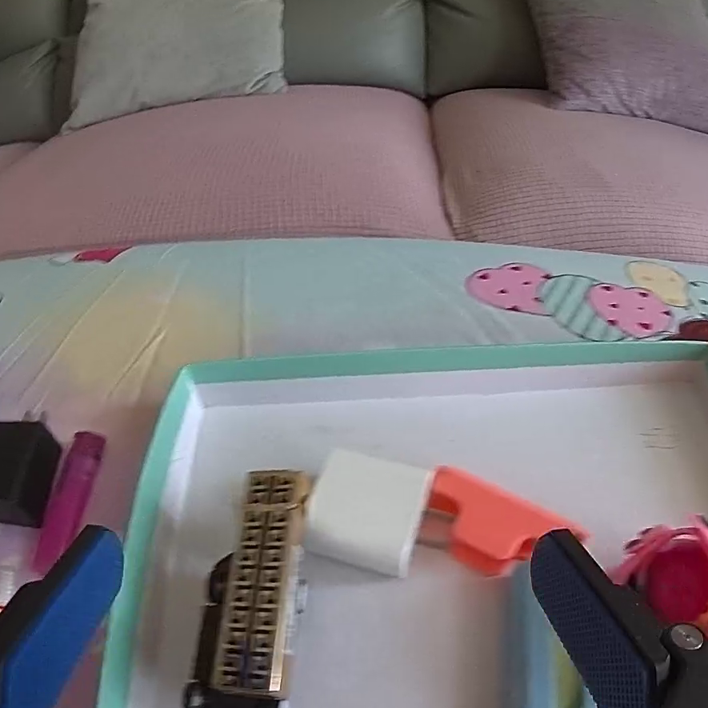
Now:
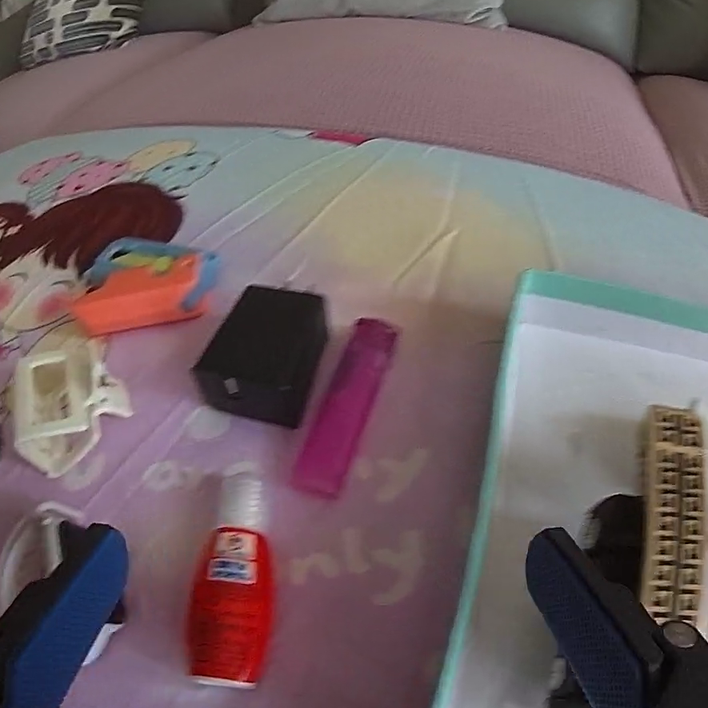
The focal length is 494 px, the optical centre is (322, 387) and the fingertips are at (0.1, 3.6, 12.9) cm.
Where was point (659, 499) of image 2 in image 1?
[241, 554]
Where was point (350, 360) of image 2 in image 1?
[67, 469]
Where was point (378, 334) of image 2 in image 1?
[88, 444]
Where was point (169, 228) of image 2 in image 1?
out of view
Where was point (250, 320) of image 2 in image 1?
out of view
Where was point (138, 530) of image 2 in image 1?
out of view
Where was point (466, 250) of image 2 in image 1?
[168, 350]
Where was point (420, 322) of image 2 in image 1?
[124, 425]
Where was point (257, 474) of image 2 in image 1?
[13, 566]
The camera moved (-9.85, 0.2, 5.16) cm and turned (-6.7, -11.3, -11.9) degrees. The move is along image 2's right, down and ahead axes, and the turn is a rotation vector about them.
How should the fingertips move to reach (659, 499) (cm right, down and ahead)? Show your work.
Match in image 1: (241, 554)
Lens distortion: too large to triangulate
Estimated depth ≈ 11.2 cm
Right of the camera ≈ 9.4 cm
Down from the camera ≈ 3.1 cm
From the fingertips = (right, down, depth) − fingertips = (9.4, 3.1, 11.2) − (0.1, 3.6, 12.9) = (9.3, -0.5, -1.7) cm
Between the fingers? no
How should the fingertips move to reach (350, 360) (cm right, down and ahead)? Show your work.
Match in image 1: (67, 469)
Lens distortion: too large to triangulate
Estimated depth ≈ 20.0 cm
Right of the camera = (x − centre x) × depth / focal length = (350 − 322) × 20.0 / 494 = 1.1 cm
Down from the camera = (y − centre y) × depth / focal length = (360 − 387) × 20.0 / 494 = -1.1 cm
From the fingertips = (right, down, depth) − fingertips = (1.1, -1.1, 20.0) − (0.1, 3.6, 12.9) = (1.0, -4.7, 7.1) cm
Between the fingers? no
